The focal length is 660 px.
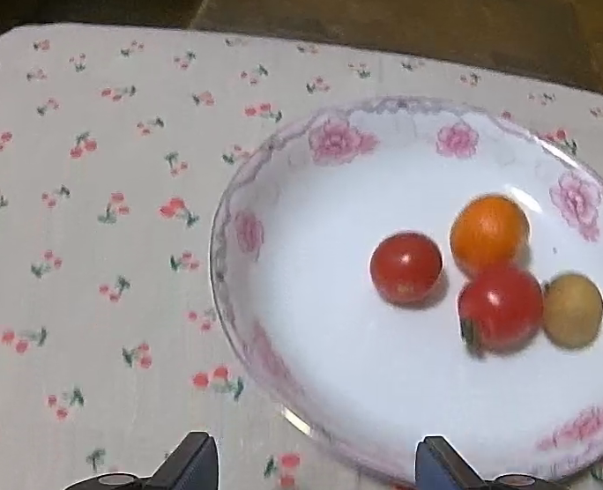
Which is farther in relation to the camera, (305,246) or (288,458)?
(305,246)

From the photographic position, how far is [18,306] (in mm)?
257

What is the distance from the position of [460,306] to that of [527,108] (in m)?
0.155

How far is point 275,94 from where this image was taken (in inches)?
13.80

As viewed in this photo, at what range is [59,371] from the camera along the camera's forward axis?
0.241 metres

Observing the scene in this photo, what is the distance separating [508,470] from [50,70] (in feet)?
1.041

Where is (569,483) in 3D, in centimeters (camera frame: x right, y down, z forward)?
(10.2, 9.0, 22.6)

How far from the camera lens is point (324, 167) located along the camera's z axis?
0.295 m

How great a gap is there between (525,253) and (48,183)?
22.5cm

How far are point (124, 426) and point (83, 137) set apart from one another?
6.29 inches

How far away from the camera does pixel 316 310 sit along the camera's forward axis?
26.0 centimetres

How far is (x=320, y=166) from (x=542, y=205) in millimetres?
106

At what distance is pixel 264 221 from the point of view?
0.271 metres

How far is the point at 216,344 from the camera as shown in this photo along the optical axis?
0.835 ft

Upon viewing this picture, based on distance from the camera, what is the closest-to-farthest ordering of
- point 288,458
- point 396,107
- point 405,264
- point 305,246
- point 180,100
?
point 288,458 → point 405,264 → point 305,246 → point 396,107 → point 180,100

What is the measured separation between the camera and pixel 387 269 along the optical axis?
25.4cm

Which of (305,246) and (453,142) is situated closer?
(305,246)

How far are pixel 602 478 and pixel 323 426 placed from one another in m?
0.116

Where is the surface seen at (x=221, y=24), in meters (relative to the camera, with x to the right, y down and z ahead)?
(-0.052, -0.144, 0.410)

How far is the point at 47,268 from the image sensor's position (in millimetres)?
270

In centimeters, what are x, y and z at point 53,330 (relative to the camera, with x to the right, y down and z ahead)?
(-10.0, 3.3, 25.1)

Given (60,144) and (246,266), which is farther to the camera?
(60,144)

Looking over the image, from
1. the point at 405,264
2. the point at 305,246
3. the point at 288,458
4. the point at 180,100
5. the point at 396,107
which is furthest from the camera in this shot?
the point at 180,100
